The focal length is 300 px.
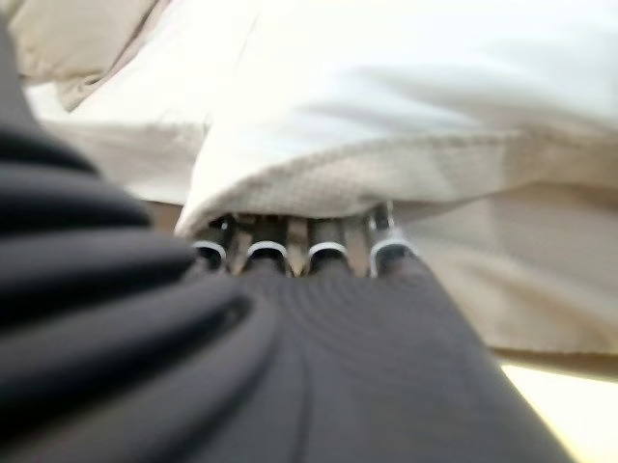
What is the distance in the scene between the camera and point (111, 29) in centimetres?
41.0

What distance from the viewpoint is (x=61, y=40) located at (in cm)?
40.3

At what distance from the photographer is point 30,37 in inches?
15.83

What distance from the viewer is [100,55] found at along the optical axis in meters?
0.410

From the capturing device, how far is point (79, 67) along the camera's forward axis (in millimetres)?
409

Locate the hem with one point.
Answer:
(385, 175)

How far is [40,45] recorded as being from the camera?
0.404 metres

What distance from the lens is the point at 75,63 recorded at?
1.340 feet
